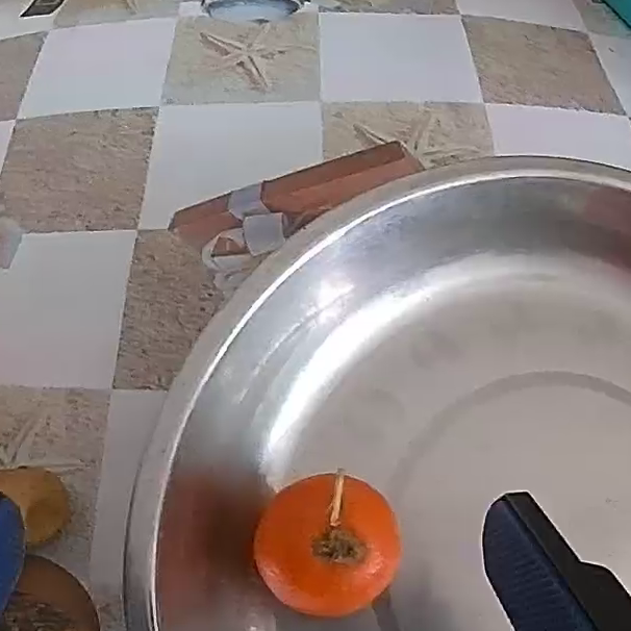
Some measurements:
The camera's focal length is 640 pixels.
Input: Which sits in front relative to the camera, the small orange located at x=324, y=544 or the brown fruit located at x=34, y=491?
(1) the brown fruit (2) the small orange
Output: 2
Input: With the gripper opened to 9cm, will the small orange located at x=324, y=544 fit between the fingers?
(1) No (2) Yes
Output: 2
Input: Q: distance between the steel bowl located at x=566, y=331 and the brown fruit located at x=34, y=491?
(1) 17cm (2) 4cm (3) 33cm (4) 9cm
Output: 1
